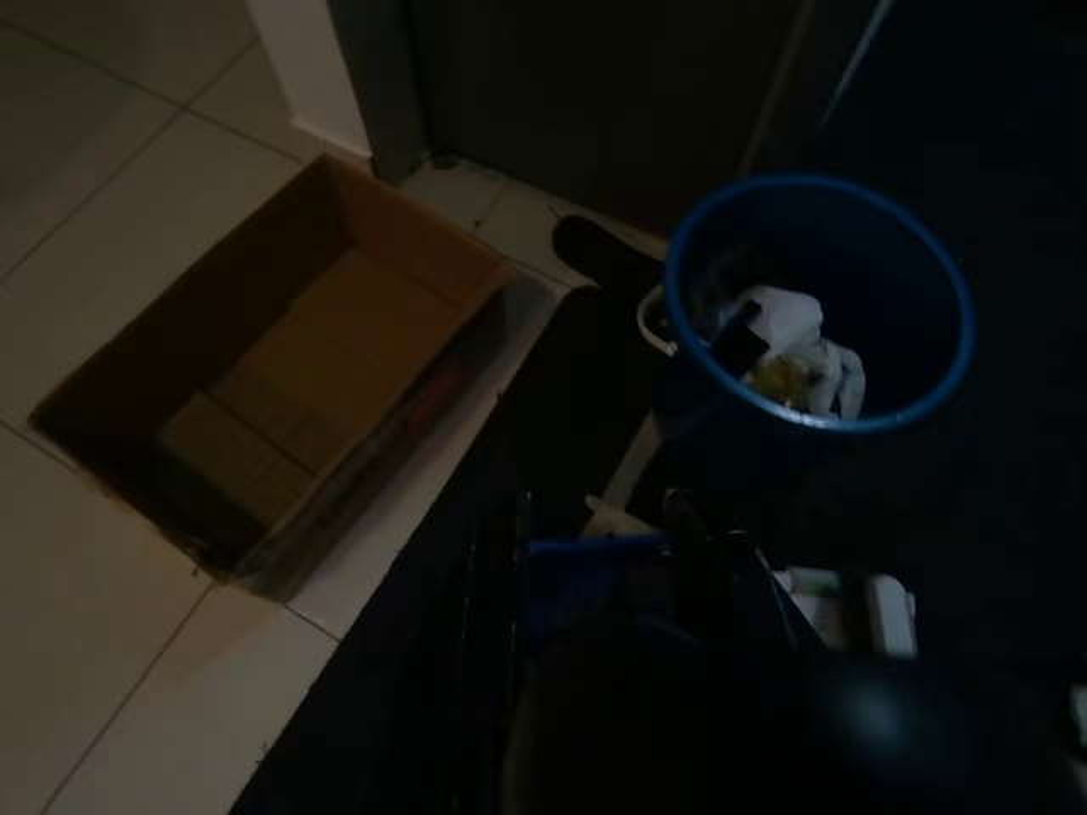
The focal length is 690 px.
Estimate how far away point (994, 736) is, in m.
0.071
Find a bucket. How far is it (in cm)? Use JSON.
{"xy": [885, 281], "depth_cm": 69.9}
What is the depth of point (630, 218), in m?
0.957
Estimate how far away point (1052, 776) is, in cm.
7.4
